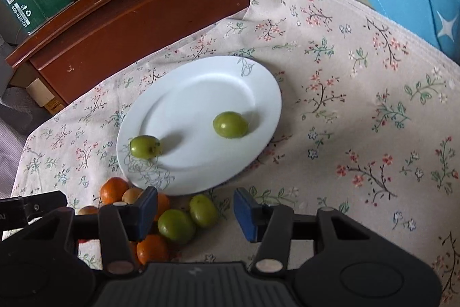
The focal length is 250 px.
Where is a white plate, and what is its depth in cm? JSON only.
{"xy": [177, 111], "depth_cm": 32.2}
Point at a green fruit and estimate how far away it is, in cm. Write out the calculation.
Position in the image: (228, 124)
Edges: (213, 124), (248, 124)
Apparent size = 248 − 213 = 35 px
Actual size ≈ 3.5 cm
Depth = focal length × actual size / apparent size = 250 × 3.5 / 35 = 25.0 cm
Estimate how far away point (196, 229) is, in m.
0.215
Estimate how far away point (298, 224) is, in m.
0.085
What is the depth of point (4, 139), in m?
0.536
